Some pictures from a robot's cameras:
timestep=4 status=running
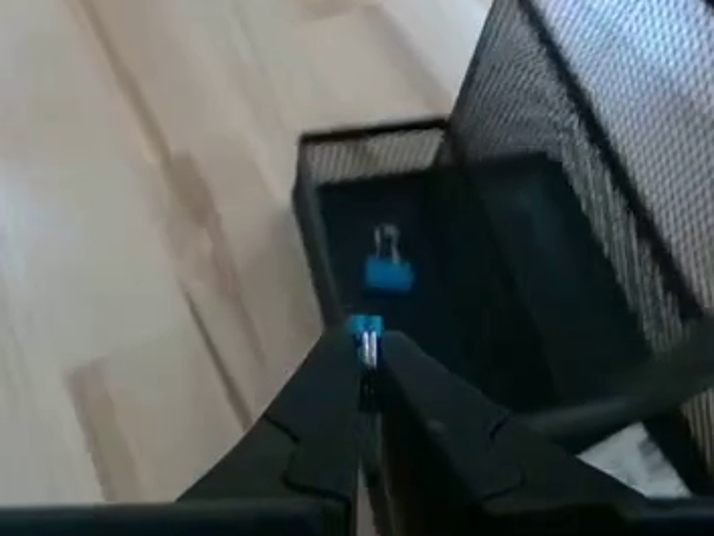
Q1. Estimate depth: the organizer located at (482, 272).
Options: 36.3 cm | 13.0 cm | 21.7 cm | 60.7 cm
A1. 21.7 cm

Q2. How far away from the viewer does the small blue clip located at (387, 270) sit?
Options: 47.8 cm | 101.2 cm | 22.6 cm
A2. 22.6 cm

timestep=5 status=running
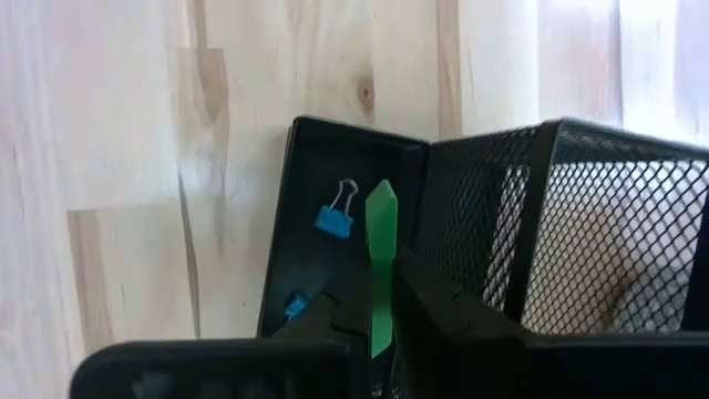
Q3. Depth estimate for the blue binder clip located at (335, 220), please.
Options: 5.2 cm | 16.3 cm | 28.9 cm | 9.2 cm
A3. 16.3 cm

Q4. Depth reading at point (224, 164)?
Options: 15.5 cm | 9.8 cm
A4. 15.5 cm

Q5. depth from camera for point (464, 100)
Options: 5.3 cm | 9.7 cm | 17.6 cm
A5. 17.6 cm

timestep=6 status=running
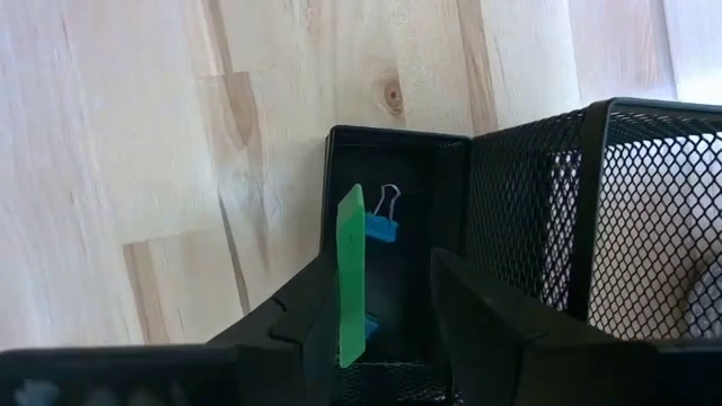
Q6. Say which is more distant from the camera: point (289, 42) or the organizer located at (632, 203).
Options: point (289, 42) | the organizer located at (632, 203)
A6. the organizer located at (632, 203)

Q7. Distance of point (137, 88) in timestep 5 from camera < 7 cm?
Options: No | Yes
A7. No

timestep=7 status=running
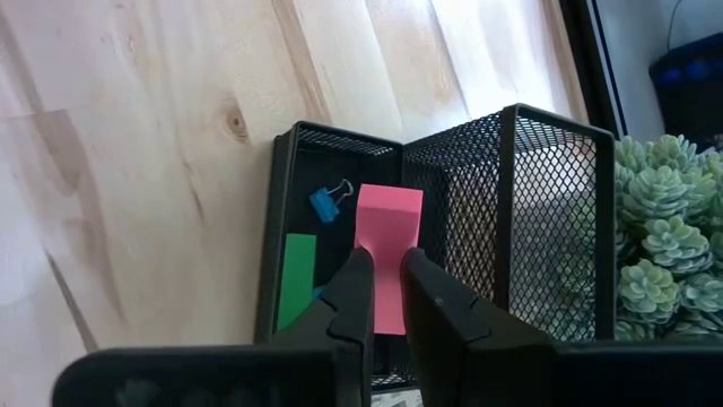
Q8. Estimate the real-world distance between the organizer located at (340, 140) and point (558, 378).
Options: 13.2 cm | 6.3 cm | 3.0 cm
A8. 13.2 cm

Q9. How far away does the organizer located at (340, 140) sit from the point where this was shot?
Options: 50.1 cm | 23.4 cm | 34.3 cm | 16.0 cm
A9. 16.0 cm

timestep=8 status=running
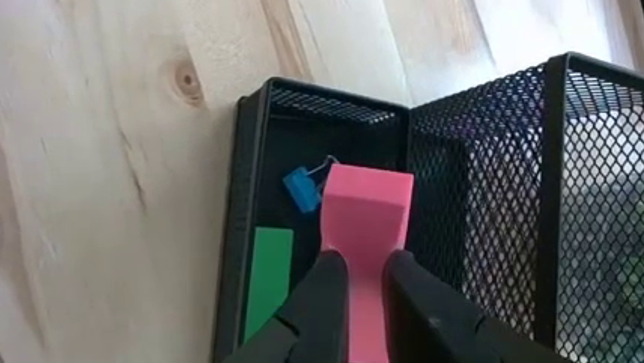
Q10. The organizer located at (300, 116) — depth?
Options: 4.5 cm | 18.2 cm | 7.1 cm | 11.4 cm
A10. 18.2 cm

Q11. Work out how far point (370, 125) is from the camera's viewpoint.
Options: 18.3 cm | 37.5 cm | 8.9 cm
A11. 18.3 cm

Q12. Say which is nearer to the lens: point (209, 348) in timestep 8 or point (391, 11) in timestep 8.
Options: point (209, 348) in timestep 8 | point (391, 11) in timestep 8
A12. point (209, 348) in timestep 8

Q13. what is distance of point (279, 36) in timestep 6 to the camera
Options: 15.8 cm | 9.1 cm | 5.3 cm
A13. 15.8 cm

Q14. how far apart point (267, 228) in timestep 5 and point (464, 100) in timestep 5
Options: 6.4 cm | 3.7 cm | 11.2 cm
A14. 11.2 cm

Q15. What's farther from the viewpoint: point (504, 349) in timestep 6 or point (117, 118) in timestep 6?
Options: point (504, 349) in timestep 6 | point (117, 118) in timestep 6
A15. point (117, 118) in timestep 6

